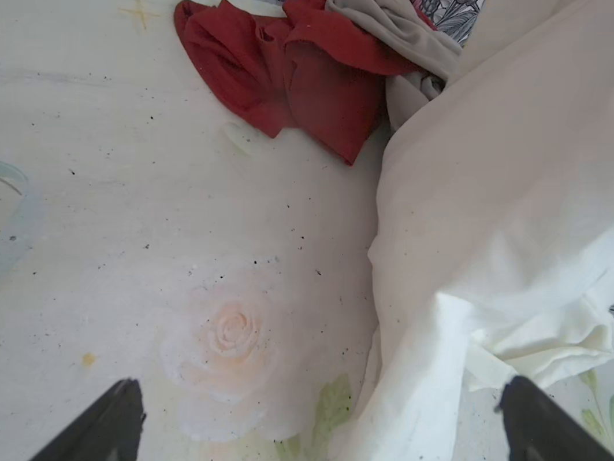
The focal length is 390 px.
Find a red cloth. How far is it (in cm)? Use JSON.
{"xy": [298, 69], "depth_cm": 37.0}
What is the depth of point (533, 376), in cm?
31.0
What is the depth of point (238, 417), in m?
0.250
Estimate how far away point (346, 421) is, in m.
0.290
